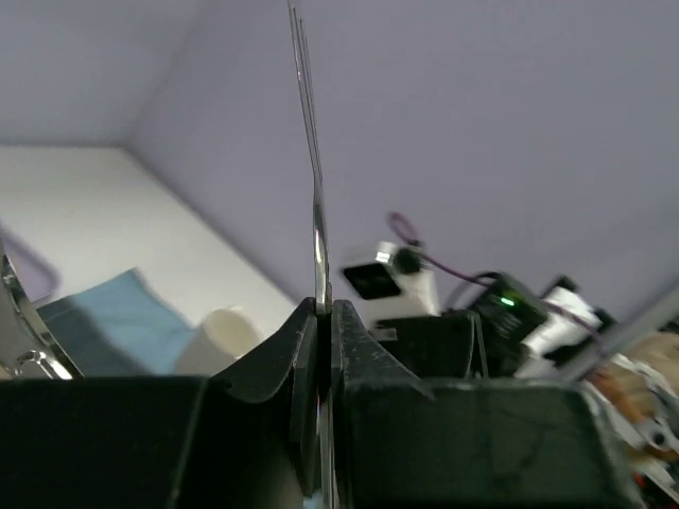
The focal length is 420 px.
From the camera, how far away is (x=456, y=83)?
73.5 centimetres

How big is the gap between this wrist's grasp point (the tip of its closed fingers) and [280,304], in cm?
73.0

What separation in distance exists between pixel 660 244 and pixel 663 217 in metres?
0.048

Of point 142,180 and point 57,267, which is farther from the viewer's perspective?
point 142,180

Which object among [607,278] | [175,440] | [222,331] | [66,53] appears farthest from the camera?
[607,278]

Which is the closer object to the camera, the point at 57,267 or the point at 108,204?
the point at 57,267

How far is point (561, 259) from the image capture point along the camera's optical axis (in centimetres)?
77.7

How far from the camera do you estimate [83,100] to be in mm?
721

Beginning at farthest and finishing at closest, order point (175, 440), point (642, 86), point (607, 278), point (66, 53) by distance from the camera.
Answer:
1. point (607, 278)
2. point (642, 86)
3. point (66, 53)
4. point (175, 440)

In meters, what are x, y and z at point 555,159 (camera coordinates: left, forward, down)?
(-0.378, 0.732, -0.179)

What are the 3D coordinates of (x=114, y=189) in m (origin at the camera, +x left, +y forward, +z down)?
(0.434, 0.782, -0.135)

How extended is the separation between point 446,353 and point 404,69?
0.632m

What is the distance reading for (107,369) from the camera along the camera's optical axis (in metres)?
0.481

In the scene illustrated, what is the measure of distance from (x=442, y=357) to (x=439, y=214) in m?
0.564

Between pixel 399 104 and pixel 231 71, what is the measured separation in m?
0.340

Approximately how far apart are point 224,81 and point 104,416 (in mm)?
903

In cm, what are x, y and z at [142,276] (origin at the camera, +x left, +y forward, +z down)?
(31.5, 65.0, 2.5)

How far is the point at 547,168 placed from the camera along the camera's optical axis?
29.06 inches

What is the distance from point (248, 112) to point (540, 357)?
2.251 feet

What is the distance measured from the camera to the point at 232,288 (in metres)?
0.791

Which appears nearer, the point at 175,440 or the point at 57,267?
the point at 175,440

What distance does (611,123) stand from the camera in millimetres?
699

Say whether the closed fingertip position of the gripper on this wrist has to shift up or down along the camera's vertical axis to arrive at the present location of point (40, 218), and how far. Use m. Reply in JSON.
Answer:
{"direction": "up", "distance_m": 0.077}

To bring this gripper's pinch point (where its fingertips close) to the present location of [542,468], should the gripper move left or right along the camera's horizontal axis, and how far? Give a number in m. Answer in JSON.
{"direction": "right", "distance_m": 0.020}

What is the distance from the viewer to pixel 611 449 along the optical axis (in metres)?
0.031

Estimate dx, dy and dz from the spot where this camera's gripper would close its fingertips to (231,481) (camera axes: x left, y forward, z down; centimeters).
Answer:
(0.7, -10.3, 0.9)

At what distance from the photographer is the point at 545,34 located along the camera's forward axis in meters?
0.687
